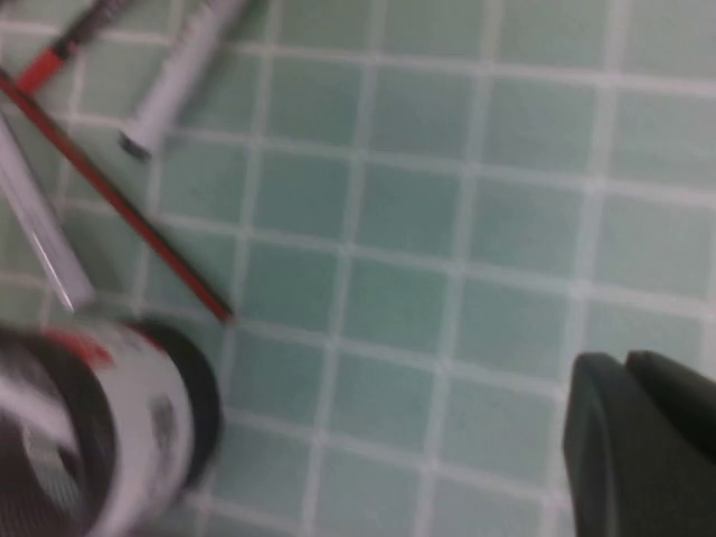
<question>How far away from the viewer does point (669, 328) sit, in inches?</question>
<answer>10.3 in</answer>
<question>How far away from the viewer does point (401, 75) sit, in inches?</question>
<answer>11.5 in</answer>
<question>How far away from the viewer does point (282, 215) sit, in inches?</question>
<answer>11.9 in</answer>
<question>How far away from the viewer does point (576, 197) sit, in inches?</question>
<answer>10.7 in</answer>
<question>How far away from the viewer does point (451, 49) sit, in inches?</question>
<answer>11.3 in</answer>
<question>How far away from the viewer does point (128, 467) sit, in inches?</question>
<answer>9.0 in</answer>
